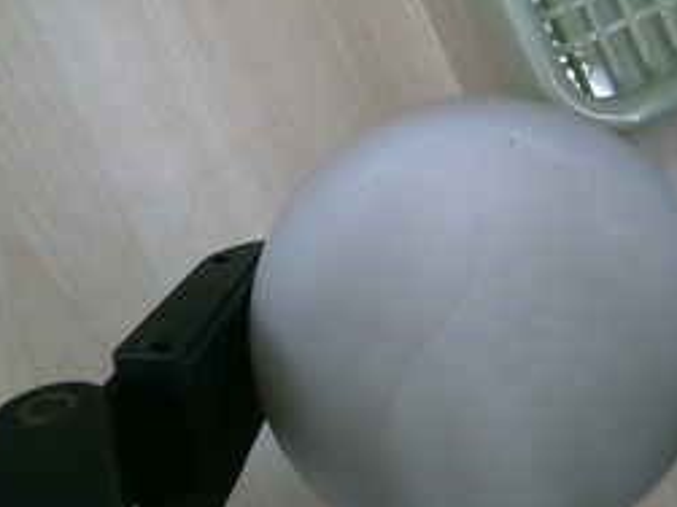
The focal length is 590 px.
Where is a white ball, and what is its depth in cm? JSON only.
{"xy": [486, 311], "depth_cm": 7.0}
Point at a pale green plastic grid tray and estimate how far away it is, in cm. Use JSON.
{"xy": [640, 6], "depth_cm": 16.2}
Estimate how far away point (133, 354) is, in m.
0.064
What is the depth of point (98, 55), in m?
0.173
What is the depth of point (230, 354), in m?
0.077
